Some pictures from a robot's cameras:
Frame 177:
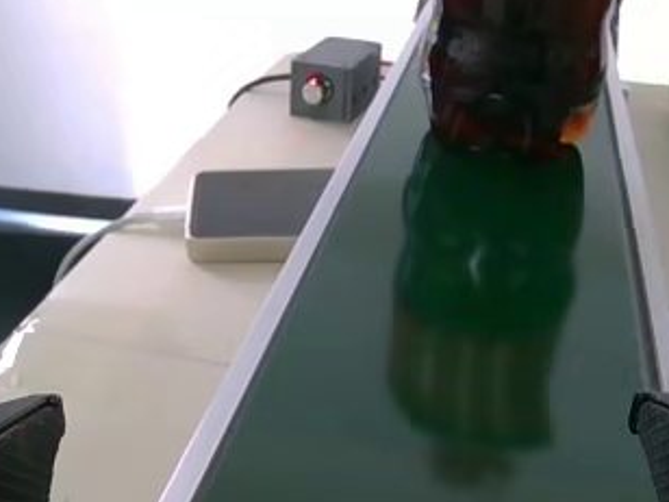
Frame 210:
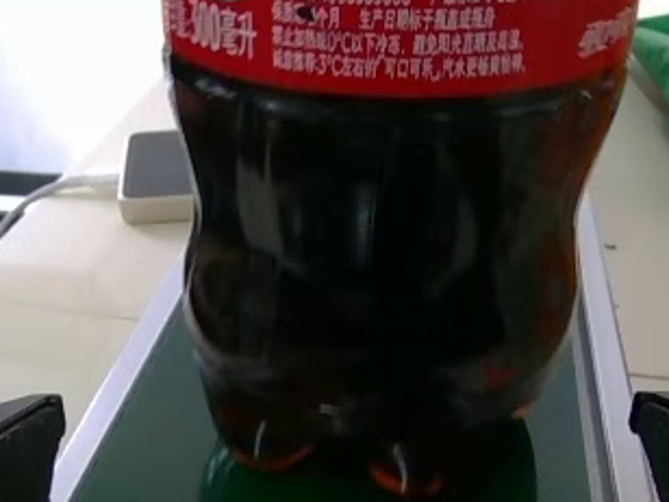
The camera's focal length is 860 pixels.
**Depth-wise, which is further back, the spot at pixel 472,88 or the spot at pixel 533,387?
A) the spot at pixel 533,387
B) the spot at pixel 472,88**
A

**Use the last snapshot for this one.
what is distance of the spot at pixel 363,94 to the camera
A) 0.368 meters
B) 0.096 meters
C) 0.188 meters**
B

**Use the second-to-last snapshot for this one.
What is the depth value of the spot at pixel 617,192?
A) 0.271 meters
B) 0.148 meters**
A

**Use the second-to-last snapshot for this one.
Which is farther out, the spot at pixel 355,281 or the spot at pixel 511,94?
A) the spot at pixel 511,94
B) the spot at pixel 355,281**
A

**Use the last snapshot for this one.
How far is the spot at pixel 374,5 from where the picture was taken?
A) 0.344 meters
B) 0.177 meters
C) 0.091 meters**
C

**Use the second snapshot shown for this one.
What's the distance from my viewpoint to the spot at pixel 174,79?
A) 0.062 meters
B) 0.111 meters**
B

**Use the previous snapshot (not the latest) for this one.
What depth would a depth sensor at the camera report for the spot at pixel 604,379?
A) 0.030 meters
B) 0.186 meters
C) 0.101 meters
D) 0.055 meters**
B

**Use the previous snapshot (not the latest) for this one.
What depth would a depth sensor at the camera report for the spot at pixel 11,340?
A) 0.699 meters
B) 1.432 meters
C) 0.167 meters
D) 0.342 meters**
D

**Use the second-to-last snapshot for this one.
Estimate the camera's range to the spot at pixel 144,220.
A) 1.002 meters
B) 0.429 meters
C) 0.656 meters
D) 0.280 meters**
B

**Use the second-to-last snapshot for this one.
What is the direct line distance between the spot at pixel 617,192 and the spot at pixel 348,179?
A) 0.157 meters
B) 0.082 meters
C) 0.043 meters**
B

